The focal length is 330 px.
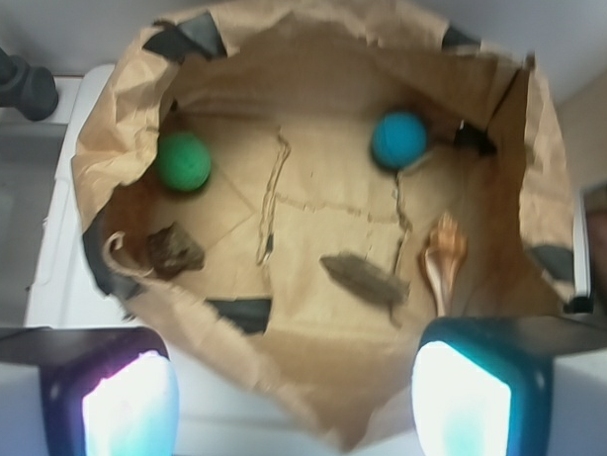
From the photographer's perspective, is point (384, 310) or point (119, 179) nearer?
point (119, 179)

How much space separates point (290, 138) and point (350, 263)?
0.110 m

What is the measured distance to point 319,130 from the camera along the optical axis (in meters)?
0.268

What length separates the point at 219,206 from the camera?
9.72 inches

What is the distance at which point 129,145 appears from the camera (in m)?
0.146

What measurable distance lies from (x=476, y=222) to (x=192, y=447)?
267mm

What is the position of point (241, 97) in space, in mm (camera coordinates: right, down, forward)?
(-49, -104, 256)

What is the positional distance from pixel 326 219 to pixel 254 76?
12.1 centimetres

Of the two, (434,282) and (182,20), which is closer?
(182,20)

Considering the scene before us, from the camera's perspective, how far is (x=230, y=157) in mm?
255

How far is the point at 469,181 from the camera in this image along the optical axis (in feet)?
0.868

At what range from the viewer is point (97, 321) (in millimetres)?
222

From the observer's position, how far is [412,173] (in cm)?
26.7

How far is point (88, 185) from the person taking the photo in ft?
0.413

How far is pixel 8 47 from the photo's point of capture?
0.238m

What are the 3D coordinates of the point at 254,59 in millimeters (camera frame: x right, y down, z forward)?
(-34, -117, 223)

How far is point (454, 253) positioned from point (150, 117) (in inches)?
8.40

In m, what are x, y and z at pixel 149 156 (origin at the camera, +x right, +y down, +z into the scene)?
(-0.072, -0.034, 0.149)

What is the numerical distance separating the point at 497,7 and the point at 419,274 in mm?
192

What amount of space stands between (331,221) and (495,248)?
0.124 m

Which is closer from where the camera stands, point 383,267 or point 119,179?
point 119,179
